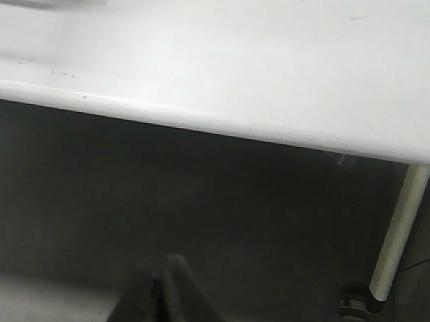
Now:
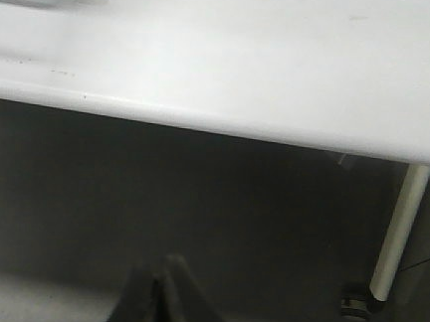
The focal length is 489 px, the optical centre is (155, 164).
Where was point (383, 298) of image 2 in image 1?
[383, 298]
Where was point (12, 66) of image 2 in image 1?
[11, 66]
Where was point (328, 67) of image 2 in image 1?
[328, 67]
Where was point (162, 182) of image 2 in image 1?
[162, 182]
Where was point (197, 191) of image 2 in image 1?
[197, 191]
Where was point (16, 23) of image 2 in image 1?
[15, 23]
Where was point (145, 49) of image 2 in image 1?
[145, 49]
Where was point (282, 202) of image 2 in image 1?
[282, 202]
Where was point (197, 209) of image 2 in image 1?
[197, 209]
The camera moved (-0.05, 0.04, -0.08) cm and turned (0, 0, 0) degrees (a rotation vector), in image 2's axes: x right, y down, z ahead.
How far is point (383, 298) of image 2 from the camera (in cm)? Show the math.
In image 1: (383, 298)
Lens distortion: small
Corrected for the turn = (383, 298) rotated by (0, 0, 0) degrees = (383, 298)
Shift in x = 383 - 383 = 0 px, too small to triangulate
Depth ~ 92.2 cm
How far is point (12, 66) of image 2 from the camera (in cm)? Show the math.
In image 1: (11, 66)
Lens distortion: small
Corrected for the turn = (11, 66) rotated by (0, 0, 0) degrees = (11, 66)
Shift in x = 11 - 12 = -1 px, too small to triangulate
Depth ~ 41.8 cm
